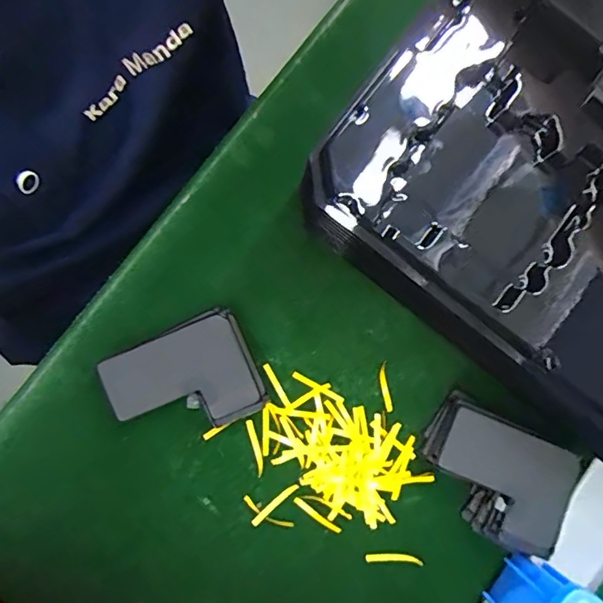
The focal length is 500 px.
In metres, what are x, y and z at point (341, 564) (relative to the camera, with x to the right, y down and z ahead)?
(0.024, 0.155, 0.292)

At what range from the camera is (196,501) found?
289 millimetres

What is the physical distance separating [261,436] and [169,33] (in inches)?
8.65

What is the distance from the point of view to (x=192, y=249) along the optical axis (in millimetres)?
296

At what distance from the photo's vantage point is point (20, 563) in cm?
27.3

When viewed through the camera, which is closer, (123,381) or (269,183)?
(123,381)

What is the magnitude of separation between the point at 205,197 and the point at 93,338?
0.106 meters

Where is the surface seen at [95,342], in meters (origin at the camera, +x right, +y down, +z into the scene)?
(-0.120, 0.024, 0.289)

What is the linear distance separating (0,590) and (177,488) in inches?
4.05

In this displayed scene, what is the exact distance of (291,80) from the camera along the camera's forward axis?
0.310 metres

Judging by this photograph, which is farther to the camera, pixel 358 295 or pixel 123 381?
pixel 358 295

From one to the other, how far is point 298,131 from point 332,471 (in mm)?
210

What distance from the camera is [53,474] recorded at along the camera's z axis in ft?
0.941

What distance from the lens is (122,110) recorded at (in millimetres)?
270

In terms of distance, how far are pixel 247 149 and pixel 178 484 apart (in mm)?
206

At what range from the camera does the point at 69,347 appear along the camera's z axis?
289mm

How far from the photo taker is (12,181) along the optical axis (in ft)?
0.797

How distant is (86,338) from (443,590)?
25.7cm

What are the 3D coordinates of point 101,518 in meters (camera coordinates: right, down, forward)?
(-0.115, 0.124, 0.284)

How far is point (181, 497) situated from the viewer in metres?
0.289
